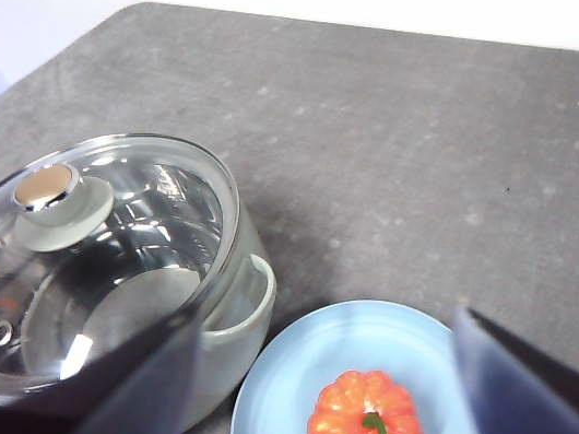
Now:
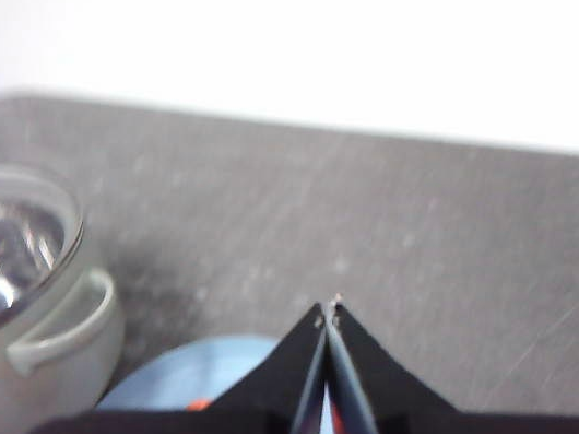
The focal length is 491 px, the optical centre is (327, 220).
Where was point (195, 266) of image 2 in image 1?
[327, 211]
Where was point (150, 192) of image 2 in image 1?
[277, 124]
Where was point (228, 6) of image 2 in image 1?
out of view
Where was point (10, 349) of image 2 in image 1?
[198, 332]
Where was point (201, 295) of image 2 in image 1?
[335, 244]
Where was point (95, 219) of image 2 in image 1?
[230, 156]
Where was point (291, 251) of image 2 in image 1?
[420, 199]
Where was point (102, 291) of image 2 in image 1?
[263, 272]
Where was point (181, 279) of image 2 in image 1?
[316, 225]
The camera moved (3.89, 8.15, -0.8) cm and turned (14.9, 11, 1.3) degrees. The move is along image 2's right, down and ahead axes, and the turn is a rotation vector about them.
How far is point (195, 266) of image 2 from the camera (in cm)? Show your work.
In image 1: (327, 211)
Lens distortion: small
Without the rotation = (327, 211) rotated by (-14.9, -11, -1.3) degrees = (231, 344)
Parallax in y = 344 − 266 = 78 px
Pixels from centre = 344 − 220 = 124 px
Depth = (focal length × move down − pixels from centre × move ahead) / parallax = (491 × 8.15 − 124 × (-0.8)) / 78 = (4001.65 − (-99.2)) / 78 = 4100.85 / 78 = 52.6 cm
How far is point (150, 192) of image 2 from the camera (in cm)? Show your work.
In image 1: (277, 124)
Lens distortion: small
Without the rotation = (277, 124) rotated by (-14.9, -11, -1.3) degrees = (179, 254)
Parallax in y = 254 − 192 = 62 px
Pixels from centre = 254 − 220 = 34 px
Depth = (focal length × move down − pixels from centre × move ahead) / parallax = (491 × 8.15 − 34 × (-0.8)) / 62 = (4001.65 − (-27.2)) / 62 = 4028.85 / 62 = 65.0 cm
